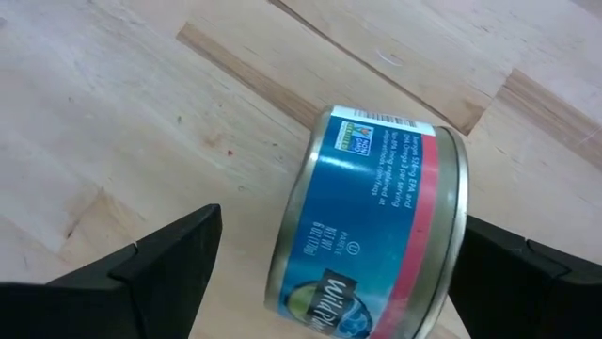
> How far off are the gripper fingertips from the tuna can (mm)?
32
